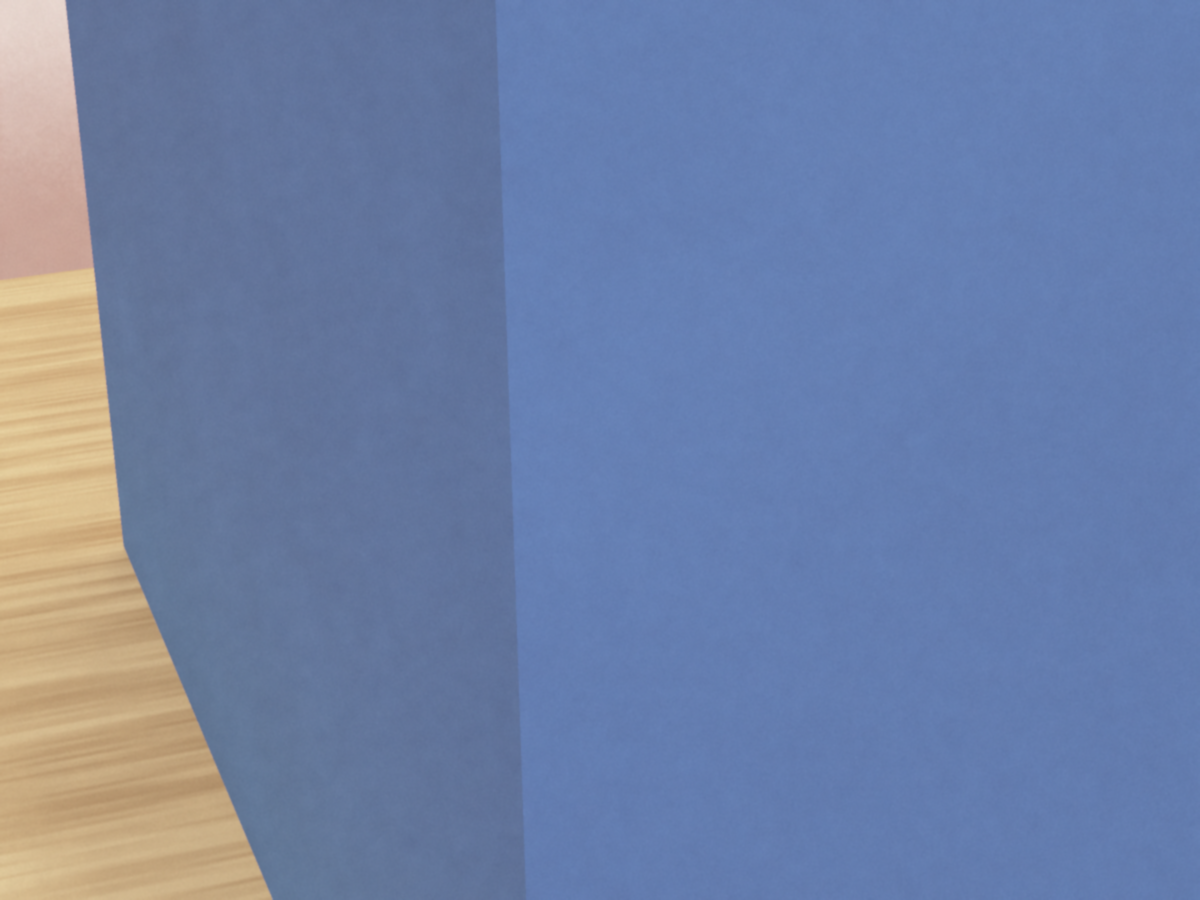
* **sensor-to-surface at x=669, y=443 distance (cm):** 27.2
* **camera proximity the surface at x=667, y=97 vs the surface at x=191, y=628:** surface at x=667, y=97
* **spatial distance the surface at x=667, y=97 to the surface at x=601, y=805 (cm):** 8.1
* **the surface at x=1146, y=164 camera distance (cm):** 27.8
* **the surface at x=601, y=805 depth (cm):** 28.8
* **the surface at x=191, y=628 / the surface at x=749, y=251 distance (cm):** 26.4
